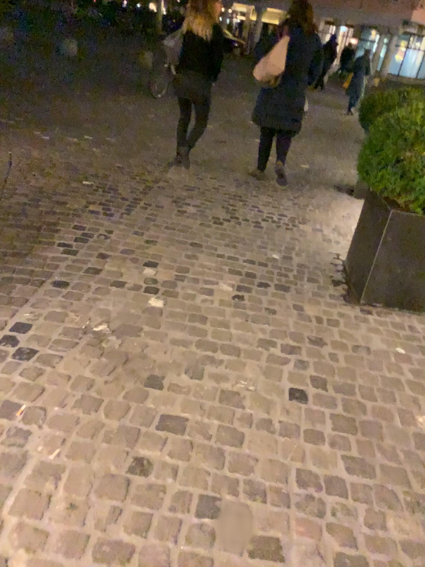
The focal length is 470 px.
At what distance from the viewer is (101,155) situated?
16.2ft

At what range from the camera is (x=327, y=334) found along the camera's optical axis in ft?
7.92

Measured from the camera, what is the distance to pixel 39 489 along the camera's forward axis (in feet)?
4.54

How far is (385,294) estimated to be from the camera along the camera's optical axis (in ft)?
8.92

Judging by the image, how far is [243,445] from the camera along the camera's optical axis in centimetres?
165

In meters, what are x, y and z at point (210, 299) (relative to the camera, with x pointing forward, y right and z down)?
(2.57, -0.01, 0.12)

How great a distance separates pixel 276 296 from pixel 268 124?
2.57m

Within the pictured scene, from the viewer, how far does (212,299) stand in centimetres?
258

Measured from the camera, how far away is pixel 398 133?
8.28ft

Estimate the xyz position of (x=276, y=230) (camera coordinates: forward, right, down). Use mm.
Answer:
(3732, 521, -377)

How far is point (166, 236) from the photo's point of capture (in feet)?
10.8

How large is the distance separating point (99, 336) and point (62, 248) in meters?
0.99

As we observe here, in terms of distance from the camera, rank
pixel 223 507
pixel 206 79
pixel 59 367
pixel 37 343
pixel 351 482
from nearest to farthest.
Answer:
pixel 223 507, pixel 351 482, pixel 59 367, pixel 37 343, pixel 206 79

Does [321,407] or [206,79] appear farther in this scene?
[206,79]

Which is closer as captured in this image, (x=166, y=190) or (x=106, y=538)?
(x=106, y=538)

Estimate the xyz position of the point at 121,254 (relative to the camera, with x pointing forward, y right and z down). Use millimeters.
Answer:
(2922, -565, -142)

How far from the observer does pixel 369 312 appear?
269 centimetres

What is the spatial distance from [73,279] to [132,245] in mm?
613

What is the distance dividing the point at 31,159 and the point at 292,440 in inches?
151

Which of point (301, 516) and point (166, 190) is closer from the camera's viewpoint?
point (301, 516)

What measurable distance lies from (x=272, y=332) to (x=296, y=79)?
3.10 m

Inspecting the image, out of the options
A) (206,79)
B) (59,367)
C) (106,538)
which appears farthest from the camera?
(206,79)

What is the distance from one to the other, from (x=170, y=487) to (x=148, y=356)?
0.68 m
